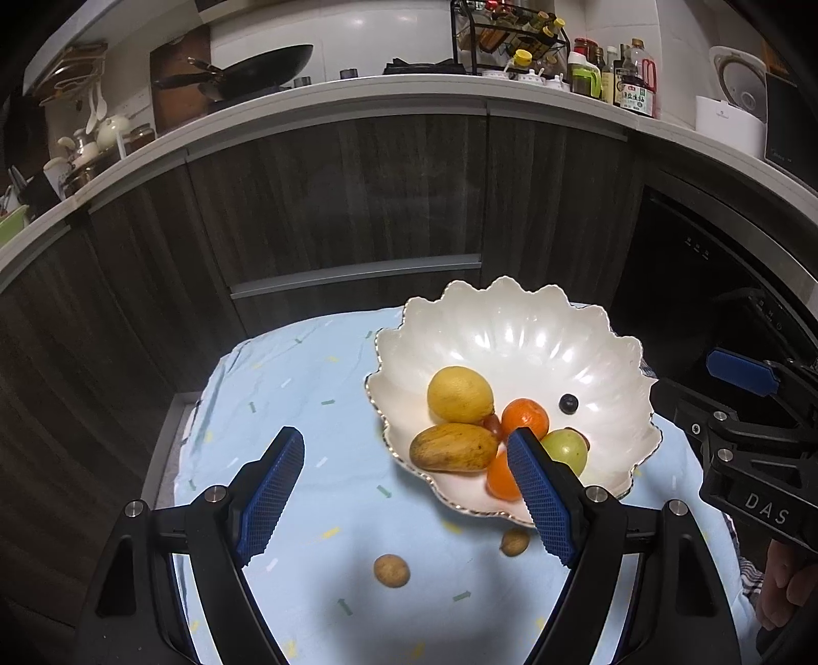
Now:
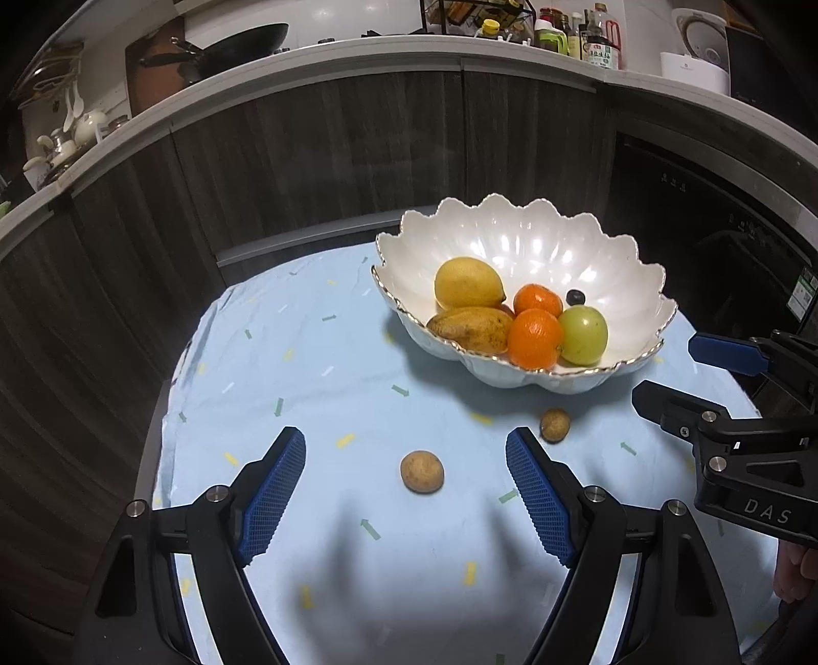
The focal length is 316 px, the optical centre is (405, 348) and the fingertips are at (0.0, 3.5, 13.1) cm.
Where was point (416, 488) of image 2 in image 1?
[385, 583]
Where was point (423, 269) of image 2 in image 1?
[423, 363]
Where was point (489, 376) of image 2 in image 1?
[459, 504]
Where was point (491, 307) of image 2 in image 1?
[478, 425]
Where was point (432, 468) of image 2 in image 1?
[398, 572]
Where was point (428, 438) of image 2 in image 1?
[400, 542]
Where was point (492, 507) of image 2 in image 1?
[446, 603]
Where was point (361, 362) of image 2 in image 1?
[351, 458]
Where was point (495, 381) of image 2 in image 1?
[464, 509]
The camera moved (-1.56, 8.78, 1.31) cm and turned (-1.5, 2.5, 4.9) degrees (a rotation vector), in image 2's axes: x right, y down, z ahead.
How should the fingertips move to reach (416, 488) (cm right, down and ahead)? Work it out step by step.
Match in image 1: (385, 583)
Lens distortion: too large to triangulate
Depth by eye ≈ 17.8 cm
Right of the camera ≈ 0.7 cm
Down from the camera ≈ 8.5 cm
From the fingertips = (right, down, depth) - fingertips = (0.7, 8.5, 17.8) - (0.0, 3.5, 13.1) = (0.7, 5.0, 4.7) cm
Would the fingertips close on that exact spot? no
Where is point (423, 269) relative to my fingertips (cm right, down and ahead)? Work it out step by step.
Match in image 1: (423, 363)
Lens distortion: small
Corrected for the turn = (423, 363) rotated by (1.5, -2.5, -4.9) degrees = (410, 354)
Disparity in y = 354 - 269 = 85 px
Pixels from centre = 354 - 348 = 6 px
Depth = (focal length · move down - pixels from centre · move ahead) / disparity = (316 · 8.78 - 6 · 1.31) / 85 = (2774.48 - 7.86) / 85 = 2766.62 / 85 = 32.5 cm
Right of the camera ≈ 1.9 cm
Down from the camera ≈ -8.3 cm
From the fingertips = (right, down, depth) - fingertips = (1.9, -8.3, 32.5) - (0.0, 3.5, 13.1) = (1.9, -11.8, 19.4) cm
Would the fingertips close on that exact spot? no
